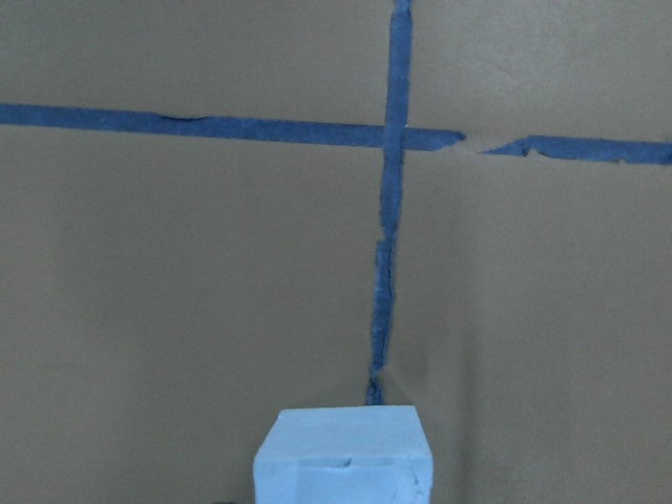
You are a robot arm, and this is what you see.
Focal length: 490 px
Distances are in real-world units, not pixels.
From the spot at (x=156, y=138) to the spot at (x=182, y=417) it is 0.128m.
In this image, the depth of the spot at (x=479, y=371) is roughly 0.216m.
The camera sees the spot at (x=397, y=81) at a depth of 0.222m.
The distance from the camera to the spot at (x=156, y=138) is 0.224m.
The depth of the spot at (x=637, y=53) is 0.219m.
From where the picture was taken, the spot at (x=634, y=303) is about 0.215m away.
